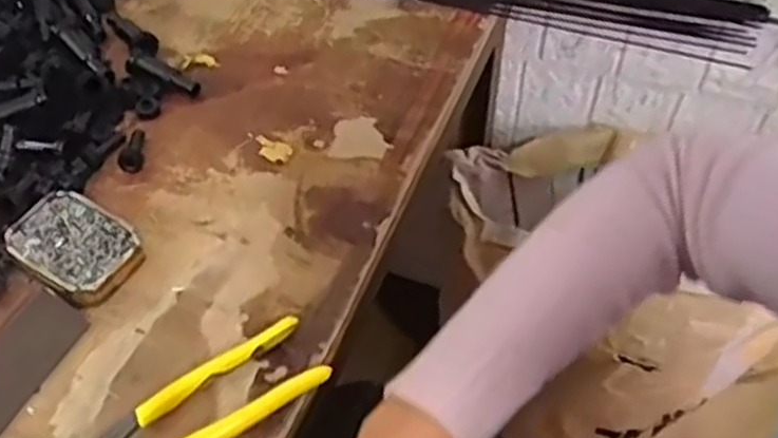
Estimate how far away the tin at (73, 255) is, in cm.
52.6
